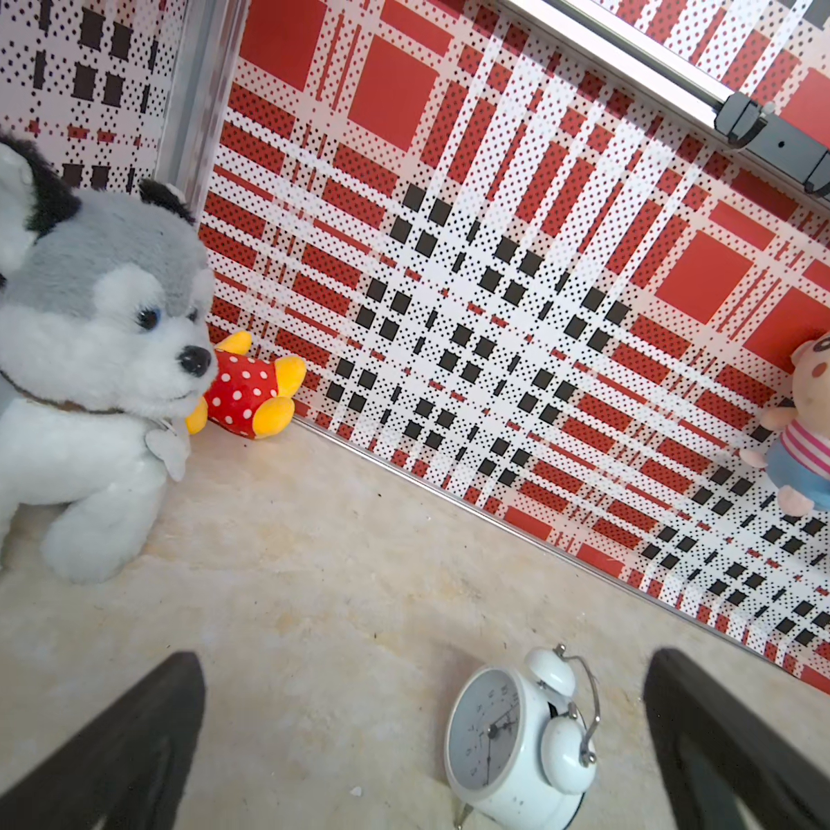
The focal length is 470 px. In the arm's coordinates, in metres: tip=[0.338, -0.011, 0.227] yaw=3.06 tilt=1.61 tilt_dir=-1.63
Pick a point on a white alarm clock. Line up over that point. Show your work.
White alarm clock: pixel (519, 748)
Spot straight below the gripper: below the image
Offset right in the image ≈ 0.128 m
Offset up in the image ≈ 0.099 m
Image right, in the arm's axes = (cos(yaw), sin(yaw)) = (cos(3.06), sin(3.06)) = (-0.997, 0.082)
Image up, in the arm's axes = (-sin(yaw), cos(yaw)) = (-0.082, -0.997)
Move = offset right × image right + offset up × image up = 0.128 × (-0.997, 0.082) + 0.099 × (-0.082, -0.997) = (-0.136, -0.088) m
Target = tip + move = (0.338, -0.011) + (-0.136, -0.088) = (0.202, -0.099) m
Distance to move = √((-0.136)² + (-0.088)²) = 0.162 m
Lined up before moving (within 0.02 m)? 0.162 ≥ 0.02, so no
